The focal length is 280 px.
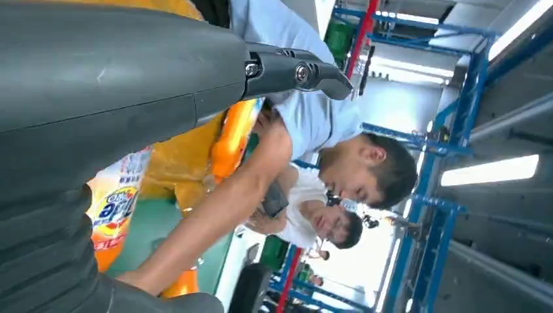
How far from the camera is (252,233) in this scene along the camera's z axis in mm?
1207
